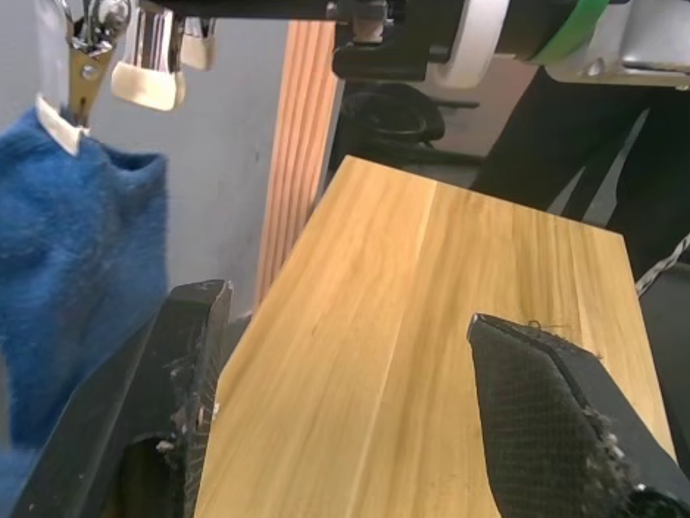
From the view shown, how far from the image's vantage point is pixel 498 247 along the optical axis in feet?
1.78

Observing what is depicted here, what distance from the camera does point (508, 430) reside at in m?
0.09

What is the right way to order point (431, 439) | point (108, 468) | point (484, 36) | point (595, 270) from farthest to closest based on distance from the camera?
1. point (595, 270)
2. point (431, 439)
3. point (484, 36)
4. point (108, 468)

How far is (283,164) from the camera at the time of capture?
0.65 meters

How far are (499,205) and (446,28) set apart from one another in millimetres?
445

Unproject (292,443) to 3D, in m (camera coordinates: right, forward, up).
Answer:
(-0.033, 0.351, -0.113)

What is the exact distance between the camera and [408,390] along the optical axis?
0.39 m

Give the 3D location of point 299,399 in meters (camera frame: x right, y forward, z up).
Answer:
(-0.030, 0.381, -0.093)

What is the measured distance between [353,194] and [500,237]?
0.16 metres

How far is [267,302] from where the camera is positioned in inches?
18.06

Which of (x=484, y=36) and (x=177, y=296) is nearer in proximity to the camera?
(x=177, y=296)

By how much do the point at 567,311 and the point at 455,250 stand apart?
0.362ft

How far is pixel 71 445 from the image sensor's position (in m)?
0.06

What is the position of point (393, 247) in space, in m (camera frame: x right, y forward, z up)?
(0.044, 0.537, 0.009)

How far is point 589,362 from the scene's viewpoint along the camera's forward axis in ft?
0.26

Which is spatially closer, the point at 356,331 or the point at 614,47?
the point at 614,47

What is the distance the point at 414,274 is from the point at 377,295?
0.146 feet

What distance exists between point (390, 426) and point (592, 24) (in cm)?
26.5

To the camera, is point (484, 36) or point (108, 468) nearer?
point (108, 468)

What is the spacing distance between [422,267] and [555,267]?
0.386ft

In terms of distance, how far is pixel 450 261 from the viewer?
0.52m

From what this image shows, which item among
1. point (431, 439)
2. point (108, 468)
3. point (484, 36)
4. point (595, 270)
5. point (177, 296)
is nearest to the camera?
point (108, 468)

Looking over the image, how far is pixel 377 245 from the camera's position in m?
0.54
